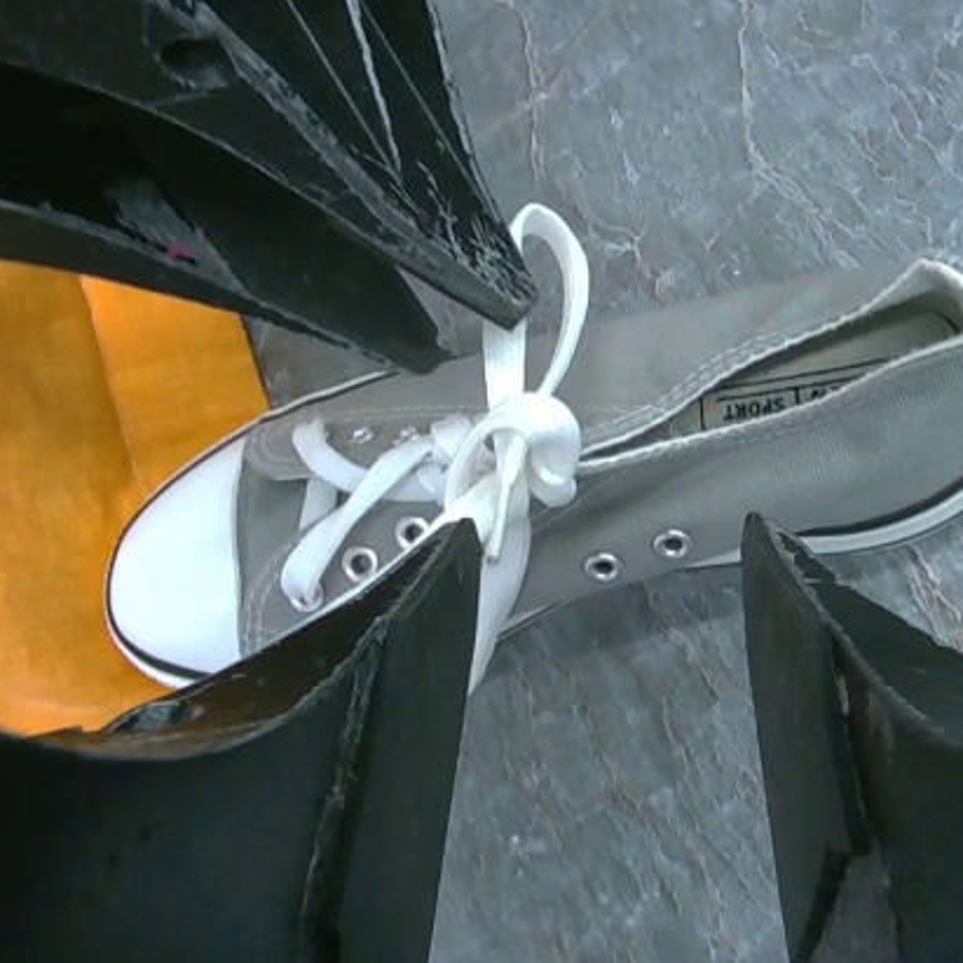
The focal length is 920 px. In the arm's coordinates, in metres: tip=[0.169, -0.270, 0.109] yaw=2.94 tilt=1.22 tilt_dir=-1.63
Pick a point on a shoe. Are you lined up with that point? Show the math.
Shoe: at (837, 401)
Going straight down, the gripper lands at: (760, 609)
Offset right in the picture ≈ 0.033 m
Offset up in the picture ≈ 0.033 m
Picture right, in the arm's axes = (cos(yaw), sin(yaw)) = (cos(2.94), sin(2.94)) = (-0.980, 0.200)
Picture up, in the arm's axes = (-sin(yaw), cos(yaw)) = (-0.200, -0.980)
Move = offset right × picture right + offset up × picture up = 0.033 × (-0.980, 0.200) + 0.033 × (-0.200, -0.980) = (-0.039, -0.026) m
New position = tip + move = (0.169, -0.270) + (-0.039, -0.026) = (0.130, -0.296) m
Distance to move = √((-0.039)² + (-0.026)²) = 0.047 m
Lined up (within 0.02 m)? 0.047 ≥ 0.02, so no
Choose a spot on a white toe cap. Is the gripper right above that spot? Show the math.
White toe cap: at (172, 582)
Going straight down, the gripper lands at: (760, 609)
Offset right in the picture ≈ -0.149 m
Offset up in the picture ≈ 0.009 m
Picture right, in the arm's axes = (cos(yaw), sin(yaw)) = (cos(2.94), sin(2.94)) = (-0.980, 0.200)
Picture up, in the arm's axes = (-sin(yaw), cos(yaw)) = (-0.200, -0.980)
Move = offset right × picture right + offset up × picture up = -0.149 × (-0.980, 0.200) + 0.009 × (-0.200, -0.980) = (0.144, -0.039) m
New position = tip + move = (0.169, -0.270) + (0.144, -0.039) = (0.313, -0.309) m
Distance to move = √(0.144² + (-0.039)²) = 0.149 m
Lined up (within 0.02 m)? 0.149 ≥ 0.02, so no
